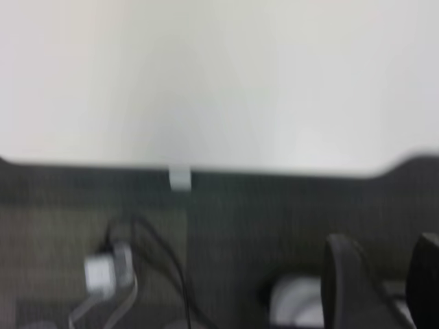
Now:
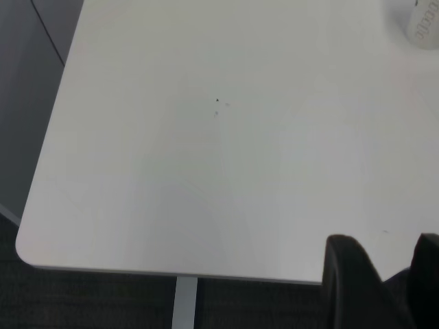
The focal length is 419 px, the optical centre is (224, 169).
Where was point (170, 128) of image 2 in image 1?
out of view
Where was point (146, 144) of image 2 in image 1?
[115, 10]
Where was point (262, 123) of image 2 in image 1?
out of view
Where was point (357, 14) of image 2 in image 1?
out of view
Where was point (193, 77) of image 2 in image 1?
out of view
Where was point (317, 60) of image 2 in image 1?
out of view
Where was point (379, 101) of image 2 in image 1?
out of view
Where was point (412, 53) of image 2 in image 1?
out of view
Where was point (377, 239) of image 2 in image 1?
[379, 122]
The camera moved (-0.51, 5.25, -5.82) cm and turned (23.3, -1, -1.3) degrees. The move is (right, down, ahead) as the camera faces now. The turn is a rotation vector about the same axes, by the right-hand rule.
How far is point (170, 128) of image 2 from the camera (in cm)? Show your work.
In image 1: out of view, so can't triangulate
Depth by eye: about 54.2 cm
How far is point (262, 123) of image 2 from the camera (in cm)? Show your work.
In image 1: out of view, so can't triangulate
Depth by eye: about 54.3 cm
